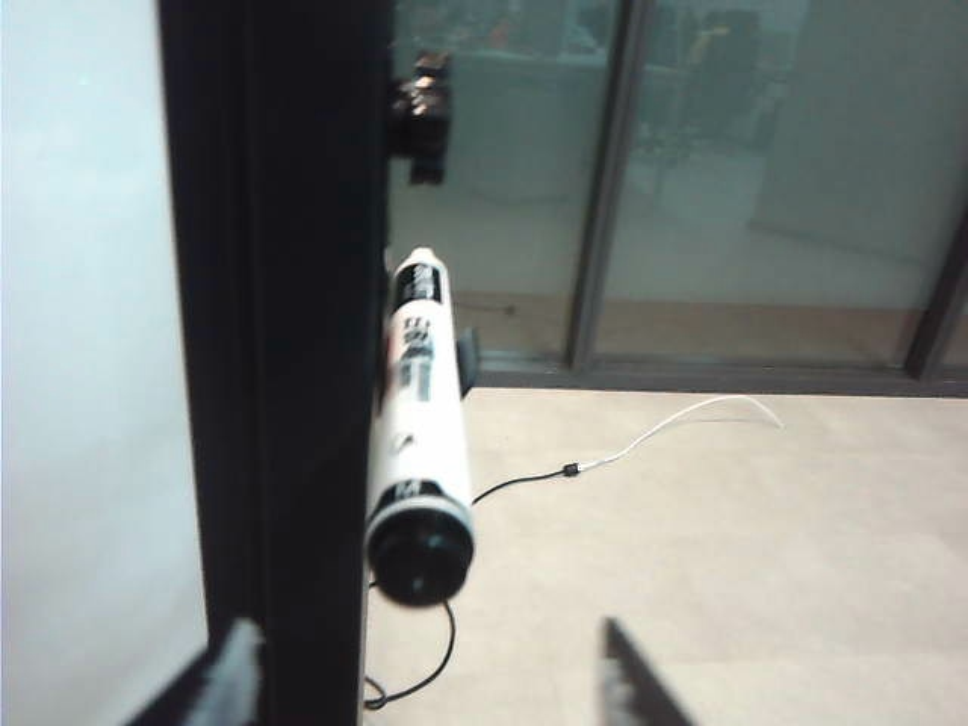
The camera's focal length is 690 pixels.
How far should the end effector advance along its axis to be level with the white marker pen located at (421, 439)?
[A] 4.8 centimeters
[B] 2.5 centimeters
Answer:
B
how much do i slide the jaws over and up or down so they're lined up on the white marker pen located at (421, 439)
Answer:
0.3 centimeters left, 1.4 centimeters up.
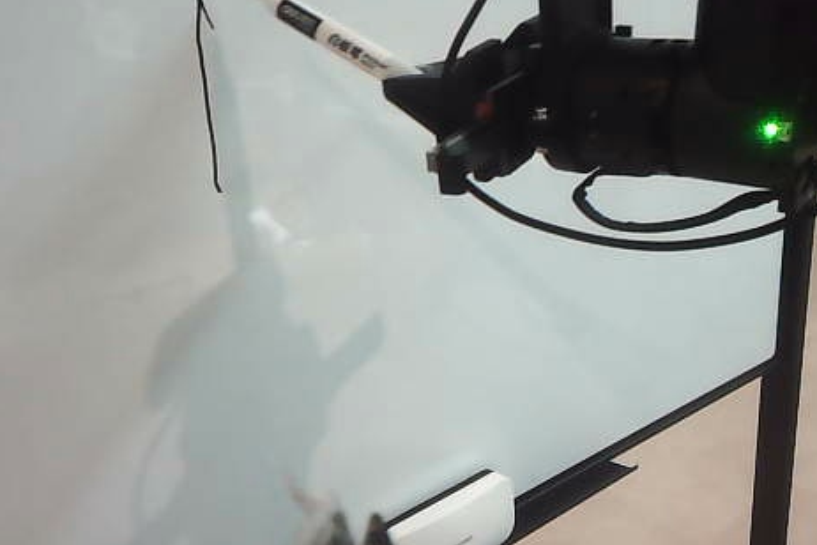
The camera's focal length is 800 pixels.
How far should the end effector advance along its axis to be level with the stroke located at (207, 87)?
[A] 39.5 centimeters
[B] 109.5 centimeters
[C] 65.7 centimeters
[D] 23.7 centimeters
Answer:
A
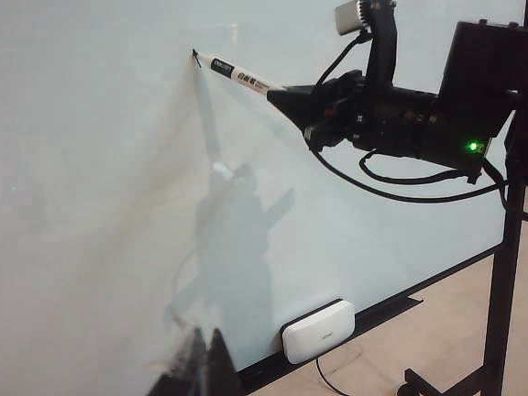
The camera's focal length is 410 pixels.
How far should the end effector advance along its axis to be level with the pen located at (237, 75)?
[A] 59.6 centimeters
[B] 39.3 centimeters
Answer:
B
